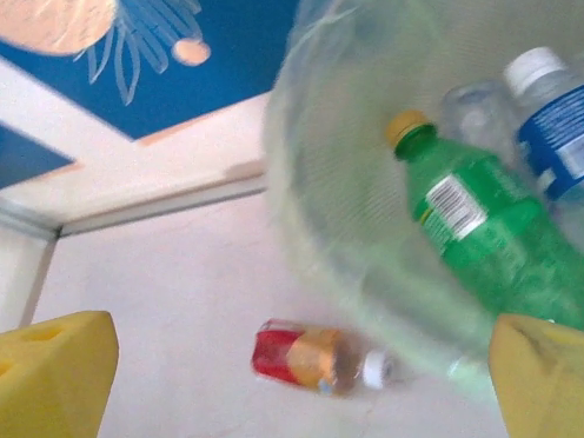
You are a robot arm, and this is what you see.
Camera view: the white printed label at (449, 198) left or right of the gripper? right
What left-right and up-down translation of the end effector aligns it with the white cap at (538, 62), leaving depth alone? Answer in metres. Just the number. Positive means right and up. 0.14, 0.01
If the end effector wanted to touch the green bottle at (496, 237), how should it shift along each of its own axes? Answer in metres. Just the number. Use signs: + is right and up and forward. 0.10, -0.06, 0.12
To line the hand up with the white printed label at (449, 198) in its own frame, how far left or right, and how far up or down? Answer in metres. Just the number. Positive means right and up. 0.08, -0.05
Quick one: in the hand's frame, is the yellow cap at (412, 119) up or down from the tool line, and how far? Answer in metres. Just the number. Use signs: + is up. -0.03
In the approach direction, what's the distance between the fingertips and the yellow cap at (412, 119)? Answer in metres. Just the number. 0.20
